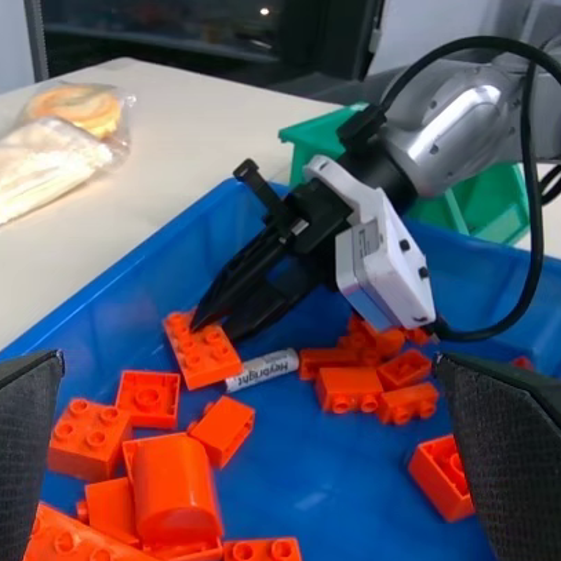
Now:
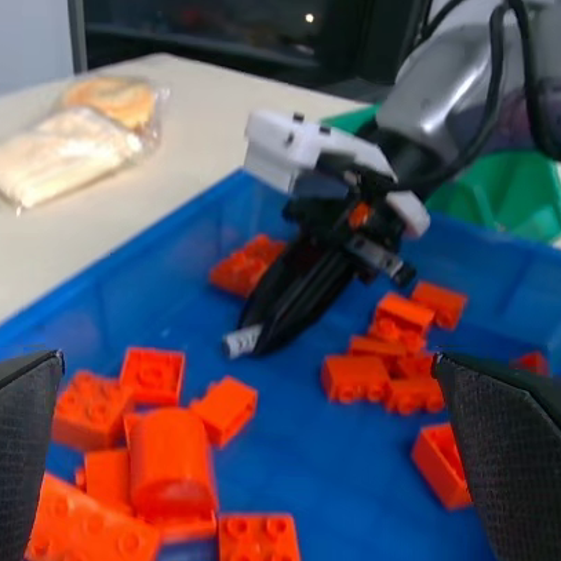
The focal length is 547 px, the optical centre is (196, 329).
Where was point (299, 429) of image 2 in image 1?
[296, 445]
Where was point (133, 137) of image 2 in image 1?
[103, 147]
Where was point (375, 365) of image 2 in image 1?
[368, 376]
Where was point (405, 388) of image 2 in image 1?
[398, 398]
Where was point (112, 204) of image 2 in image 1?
[88, 217]
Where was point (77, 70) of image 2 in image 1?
[38, 76]
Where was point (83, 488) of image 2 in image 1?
[86, 521]
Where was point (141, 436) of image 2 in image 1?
[142, 463]
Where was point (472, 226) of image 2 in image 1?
[451, 233]
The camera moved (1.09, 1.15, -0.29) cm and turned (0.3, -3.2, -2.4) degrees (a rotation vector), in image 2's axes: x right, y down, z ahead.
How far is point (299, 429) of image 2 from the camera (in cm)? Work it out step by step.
Match in image 1: (296, 445)
Lens distortion: small
Corrected for the turn = (296, 445) rotated by (-0.3, 3.2, 2.4) degrees = (323, 454)
Parallax in y = 454 - 429 = 25 px
Pixels from centre = 454 - 329 = 125 px
Depth = (focal length * move down - pixels from centre * move ahead) / parallax = (547 * 1.15 - 125 * (-0.29)) / 25 = (629.05 - (-36.25)) / 25 = 665.3 / 25 = 26.6 cm
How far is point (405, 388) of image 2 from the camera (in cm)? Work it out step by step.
Match in image 1: (398, 398)
Lens distortion: small
Corrected for the turn = (398, 398) rotated by (-0.3, 3.2, 2.4) degrees = (430, 412)
Parallax in x = 430 - 405 = 25 px
Pixels from centre = 430 - 196 = 234 px
Depth = (focal length * move right - pixels from centre * move ahead) / parallax = (547 * 1.09 - 234 * (-0.29)) / 25 = (596.23 - (-67.86)) / 25 = 664.09 / 25 = 26.6 cm
